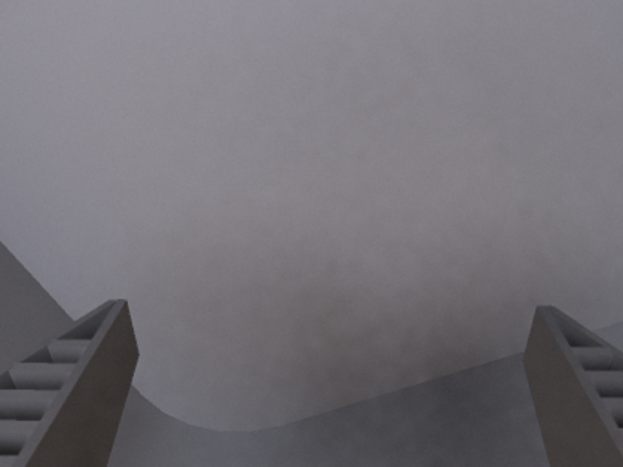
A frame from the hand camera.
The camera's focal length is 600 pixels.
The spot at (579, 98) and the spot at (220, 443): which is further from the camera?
spot at (220, 443)
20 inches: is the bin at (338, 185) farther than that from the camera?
no
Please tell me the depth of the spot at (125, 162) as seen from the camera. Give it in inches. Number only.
7.3
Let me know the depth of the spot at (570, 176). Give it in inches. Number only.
7.4
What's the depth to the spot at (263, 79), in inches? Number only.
6.7
